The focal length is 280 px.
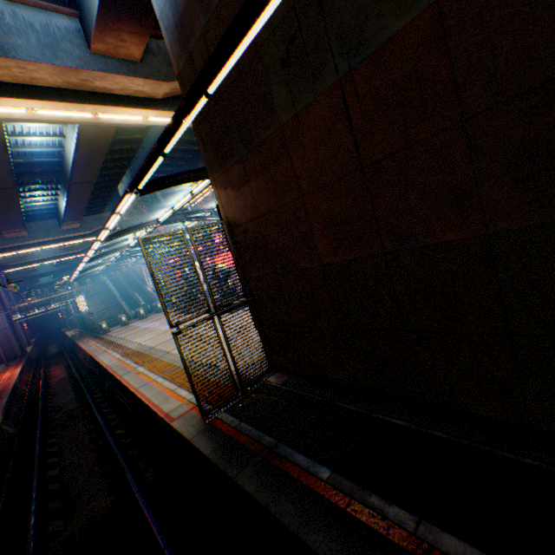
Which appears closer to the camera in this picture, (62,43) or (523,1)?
(523,1)

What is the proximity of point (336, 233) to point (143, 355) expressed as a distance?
46.9 ft

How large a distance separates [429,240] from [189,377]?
6.19 metres

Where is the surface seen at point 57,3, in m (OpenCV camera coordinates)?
(-8.70, -10.86, 10.98)

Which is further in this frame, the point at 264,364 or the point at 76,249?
the point at 76,249

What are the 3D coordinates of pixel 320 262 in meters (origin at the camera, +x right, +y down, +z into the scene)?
(0.94, -0.33, 6.09)

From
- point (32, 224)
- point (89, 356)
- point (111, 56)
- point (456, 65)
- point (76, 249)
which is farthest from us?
point (76, 249)

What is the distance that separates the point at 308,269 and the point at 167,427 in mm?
6102

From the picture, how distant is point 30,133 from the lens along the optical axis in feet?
59.9

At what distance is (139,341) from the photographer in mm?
20125

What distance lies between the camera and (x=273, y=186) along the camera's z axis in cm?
642

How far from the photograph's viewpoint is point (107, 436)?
9.66 meters

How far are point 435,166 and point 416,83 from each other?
115 centimetres

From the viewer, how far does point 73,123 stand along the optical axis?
48.5ft

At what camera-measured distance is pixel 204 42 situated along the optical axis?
6645mm

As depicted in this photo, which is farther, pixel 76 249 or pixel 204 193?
pixel 76 249

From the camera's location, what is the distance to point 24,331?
146 feet

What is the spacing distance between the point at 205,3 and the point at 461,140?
649cm

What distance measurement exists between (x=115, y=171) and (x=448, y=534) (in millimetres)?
33304

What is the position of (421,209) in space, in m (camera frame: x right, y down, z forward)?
(2.22, -1.06, 4.30)

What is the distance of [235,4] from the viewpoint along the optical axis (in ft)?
18.6

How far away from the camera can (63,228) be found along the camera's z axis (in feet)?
119

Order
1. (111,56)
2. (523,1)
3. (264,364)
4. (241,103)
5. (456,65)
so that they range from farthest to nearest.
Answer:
(111,56) → (264,364) → (241,103) → (456,65) → (523,1)
